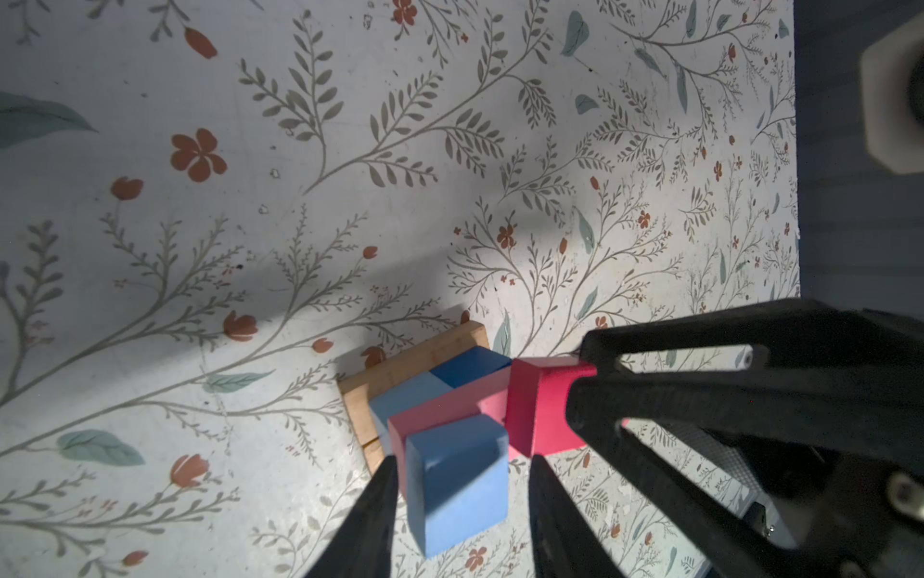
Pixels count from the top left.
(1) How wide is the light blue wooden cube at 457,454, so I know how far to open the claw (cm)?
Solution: 3.2
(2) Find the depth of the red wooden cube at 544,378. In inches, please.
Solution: 4.3
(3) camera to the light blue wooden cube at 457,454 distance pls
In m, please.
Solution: 0.096
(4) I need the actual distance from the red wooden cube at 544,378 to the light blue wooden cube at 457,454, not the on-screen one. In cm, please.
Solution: 3.7
